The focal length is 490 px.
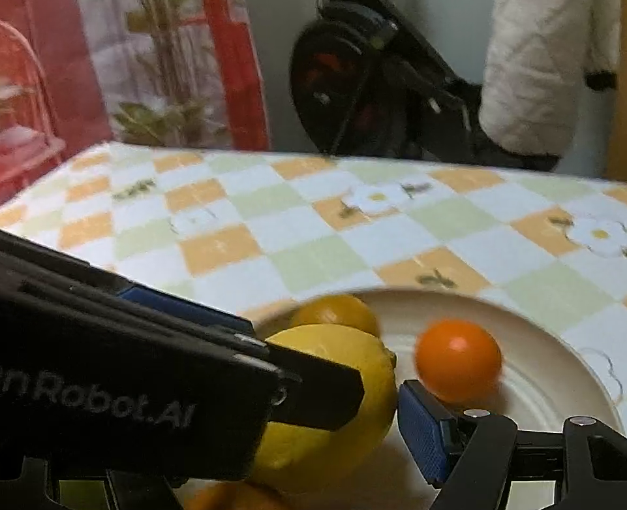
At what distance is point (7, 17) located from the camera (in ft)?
2.381

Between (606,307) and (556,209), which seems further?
(556,209)

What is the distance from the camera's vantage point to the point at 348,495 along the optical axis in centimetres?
17.6

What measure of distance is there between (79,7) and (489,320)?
38.39 inches

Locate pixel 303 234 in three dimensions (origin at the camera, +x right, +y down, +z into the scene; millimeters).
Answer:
(-7, -15, 358)

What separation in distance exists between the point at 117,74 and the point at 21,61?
0.708ft

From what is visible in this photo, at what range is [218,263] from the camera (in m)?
0.341

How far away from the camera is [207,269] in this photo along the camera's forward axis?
0.336m

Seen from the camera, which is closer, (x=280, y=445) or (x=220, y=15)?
(x=280, y=445)

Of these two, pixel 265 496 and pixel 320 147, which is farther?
pixel 320 147

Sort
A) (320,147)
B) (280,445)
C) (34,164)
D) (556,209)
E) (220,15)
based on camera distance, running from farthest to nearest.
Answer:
(320,147), (220,15), (34,164), (556,209), (280,445)

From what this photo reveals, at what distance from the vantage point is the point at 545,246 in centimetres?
30.4

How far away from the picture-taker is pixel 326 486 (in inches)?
5.66

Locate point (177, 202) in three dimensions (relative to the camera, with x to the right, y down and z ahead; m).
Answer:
(-0.126, -0.050, 0.438)

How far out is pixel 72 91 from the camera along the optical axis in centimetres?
88.1

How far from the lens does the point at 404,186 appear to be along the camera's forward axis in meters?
0.401

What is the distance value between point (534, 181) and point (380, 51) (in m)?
0.828

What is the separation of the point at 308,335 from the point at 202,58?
3.397 ft

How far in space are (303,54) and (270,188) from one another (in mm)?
1040

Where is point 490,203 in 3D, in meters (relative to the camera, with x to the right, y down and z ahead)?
(0.138, -0.041, 0.360)

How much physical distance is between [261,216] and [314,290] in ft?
0.367

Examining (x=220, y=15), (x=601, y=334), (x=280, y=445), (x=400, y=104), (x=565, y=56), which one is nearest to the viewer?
(x=280, y=445)

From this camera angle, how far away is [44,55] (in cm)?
81.0
